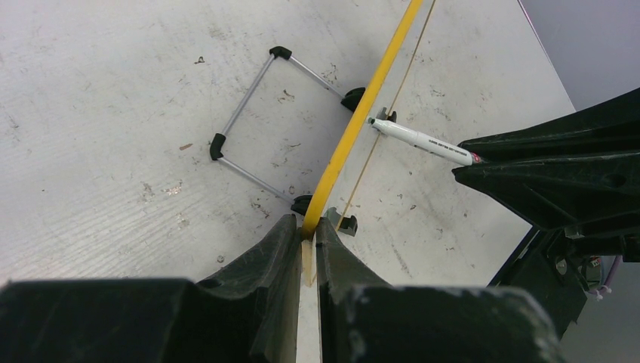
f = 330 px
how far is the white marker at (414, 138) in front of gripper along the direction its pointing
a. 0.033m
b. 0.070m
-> b
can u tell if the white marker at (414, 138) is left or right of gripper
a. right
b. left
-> a
